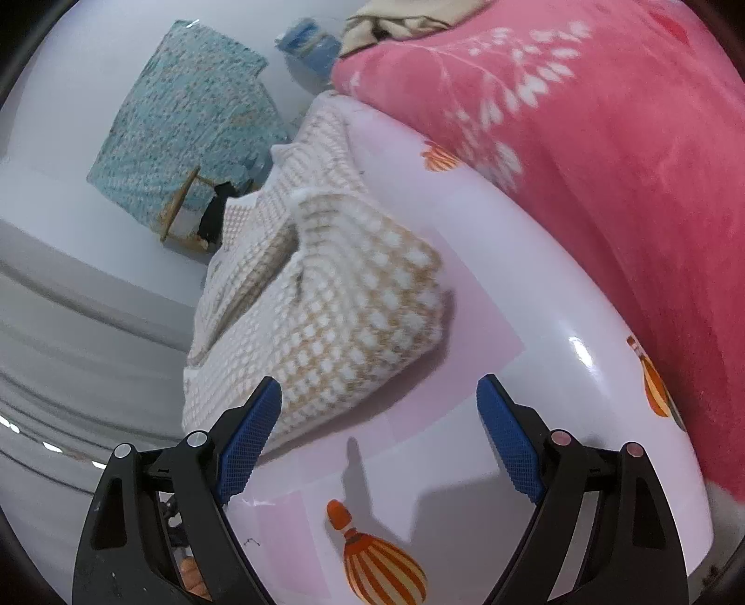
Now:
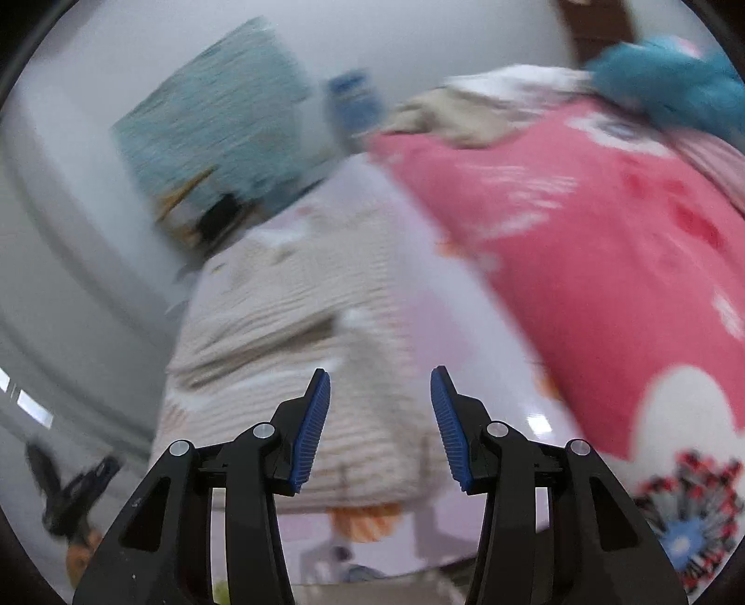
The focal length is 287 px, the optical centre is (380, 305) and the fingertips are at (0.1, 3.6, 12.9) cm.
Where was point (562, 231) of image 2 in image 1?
[606, 84]
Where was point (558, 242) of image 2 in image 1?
[608, 101]
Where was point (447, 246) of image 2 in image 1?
[438, 156]
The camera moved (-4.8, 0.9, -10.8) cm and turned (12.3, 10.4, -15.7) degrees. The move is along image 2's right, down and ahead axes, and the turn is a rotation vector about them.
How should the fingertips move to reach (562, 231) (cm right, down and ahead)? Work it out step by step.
In image 1: (606, 84)
Lens distortion: too large to triangulate
Estimated depth ≈ 22.8 cm
Right of the camera ≈ 17.5 cm
Down from the camera ≈ -7.2 cm
From the fingertips = (right, down, depth) − fingertips = (17.5, -7.2, 22.8) − (0.1, 3.6, 12.9) = (17.4, -10.8, 9.9) cm
Would closing now pinch that exact spot? no
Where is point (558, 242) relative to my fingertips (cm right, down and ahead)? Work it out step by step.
In image 1: (608, 101)
Lens distortion: too large to triangulate
Estimated depth ≈ 22.4 cm
Right of the camera ≈ 16.5 cm
Down from the camera ≈ -5.9 cm
From the fingertips = (right, down, depth) − fingertips = (16.5, -5.9, 22.4) − (0.1, 3.6, 12.9) = (16.4, -9.5, 9.5) cm
Would closing now pinch that exact spot? no
